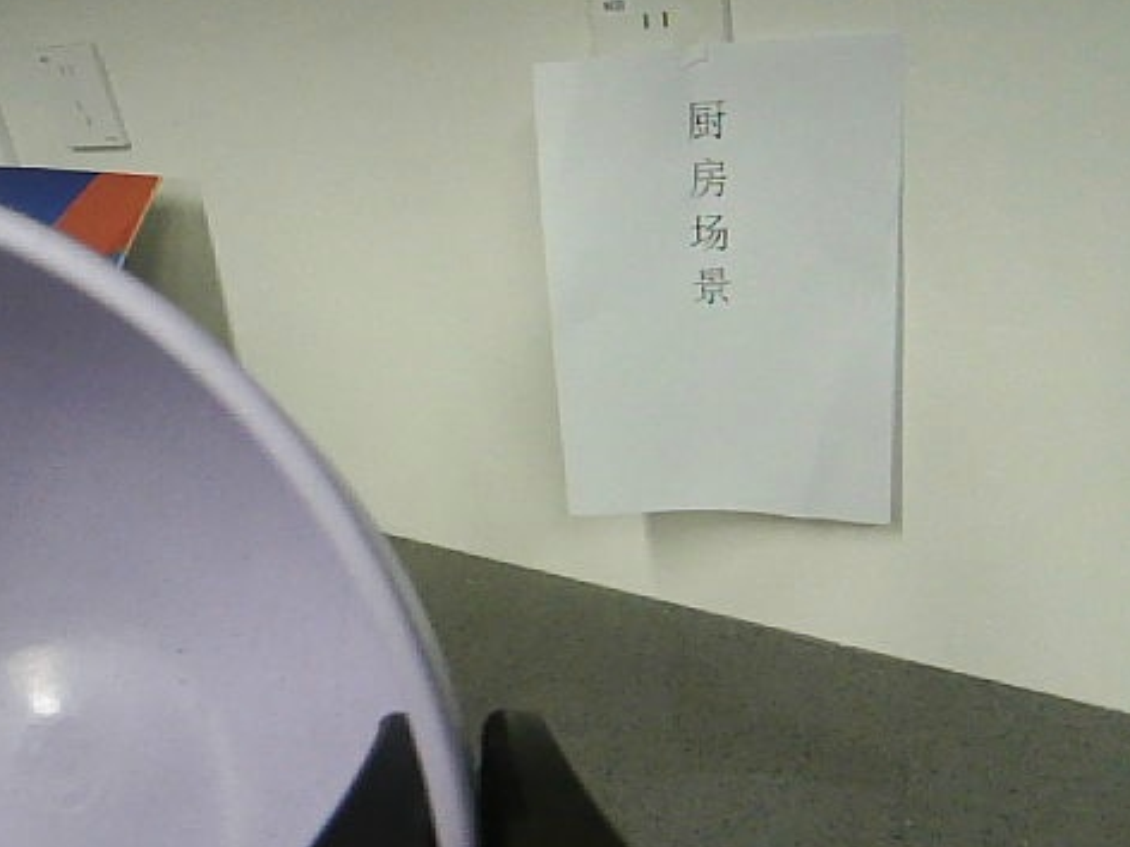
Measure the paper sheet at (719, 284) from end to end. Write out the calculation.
Physical size ≈ 29.9 cm
Edges: (719, 44), (719, 508)
Size in pixels = 508 - 44 = 464 px
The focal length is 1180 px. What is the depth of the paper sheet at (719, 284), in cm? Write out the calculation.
Depth = focal length * physical size / size in pixels = 1180 * 29.9 / 464 = 76.0 cm
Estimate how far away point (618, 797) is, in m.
0.74
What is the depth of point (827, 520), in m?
0.80
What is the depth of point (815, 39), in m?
0.65
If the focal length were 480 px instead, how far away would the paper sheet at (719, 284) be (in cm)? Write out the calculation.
Depth = focal length * physical size / size in pixels = 480 * 29.9 / 464 = 30.9 cm
